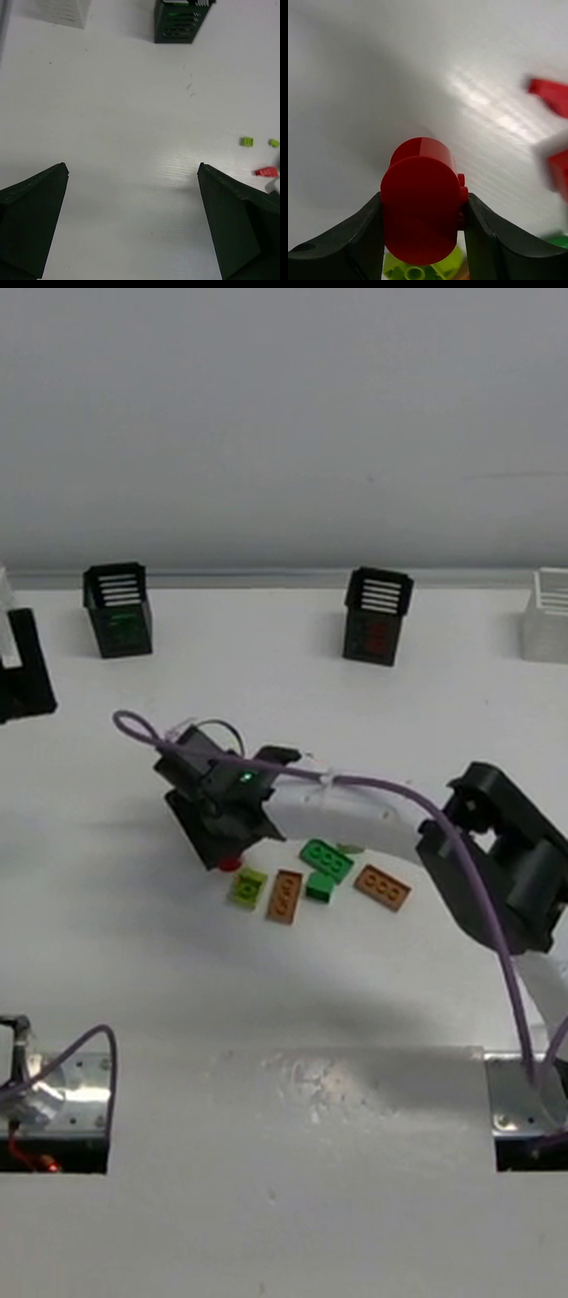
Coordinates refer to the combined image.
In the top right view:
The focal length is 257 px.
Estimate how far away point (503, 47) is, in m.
0.14
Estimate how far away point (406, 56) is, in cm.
14.6
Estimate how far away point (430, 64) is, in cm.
14.7
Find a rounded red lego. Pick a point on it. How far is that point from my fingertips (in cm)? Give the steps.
Where the fingertips would meet: pixel (425, 196), depth: about 14.9 cm
Rounded red lego: pixel (421, 206), depth: about 12.4 cm
Ahead = object depth - fingertip depth = 12.4 - 14.9 = -2.5 cm
Right of the fingertips: about -0.2 cm
Down from the fingertips: about 0.1 cm
Straight-line distance = sqrt(ahead^2 + right^2 + down^2) = sqrt((-2.5)^2 + (-0.2)^2 + 0.1^2) = 2.5 cm
